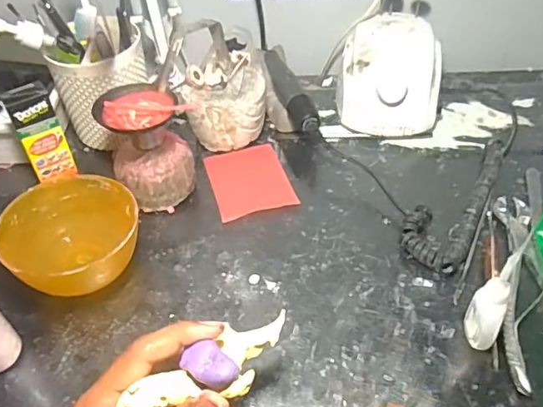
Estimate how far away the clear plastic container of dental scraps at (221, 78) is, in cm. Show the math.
Opposite edges: (217, 21), (217, 153)
Actual size ≈ 13.9 cm
Size in pixels = 153 - 21 = 132 px
Focal length ≈ 510 px
Distance = focal length * actual size / size in pixels = 510 * 13.9 / 132 = 53.7 cm
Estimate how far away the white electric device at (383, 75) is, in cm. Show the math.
Opposite edges: (388, 12), (388, 138)
Actual size ≈ 14.1 cm
Size in pixels = 138 - 12 = 126 px
Distance = focal length * actual size / size in pixels = 510 * 14.1 / 126 = 57.1 cm
